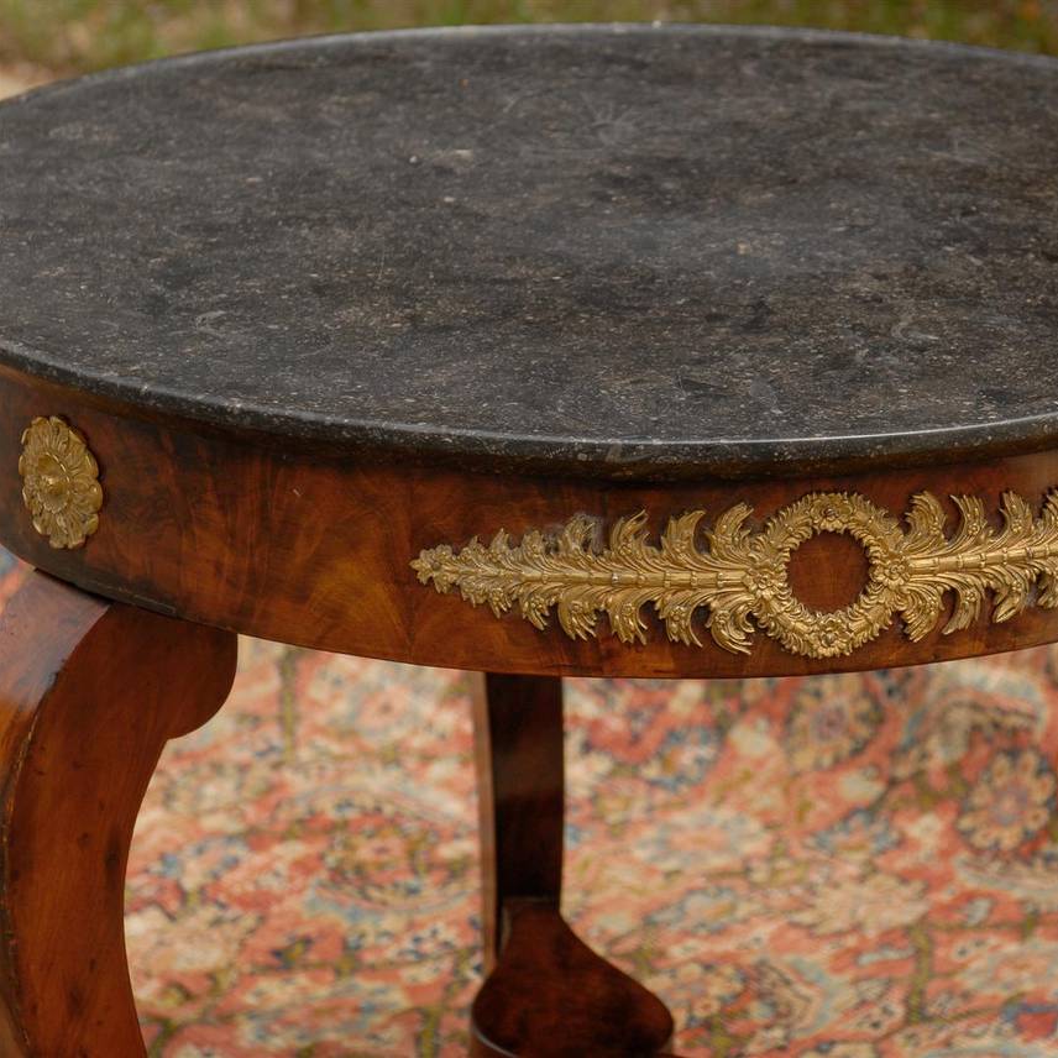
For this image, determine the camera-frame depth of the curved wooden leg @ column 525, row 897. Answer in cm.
212.8

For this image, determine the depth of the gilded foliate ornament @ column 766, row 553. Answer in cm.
138.4

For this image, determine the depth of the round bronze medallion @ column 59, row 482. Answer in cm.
144.5

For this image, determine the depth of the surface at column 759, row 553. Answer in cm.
138.3

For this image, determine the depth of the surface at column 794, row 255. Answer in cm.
157.0

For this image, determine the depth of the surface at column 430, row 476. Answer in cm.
137.3

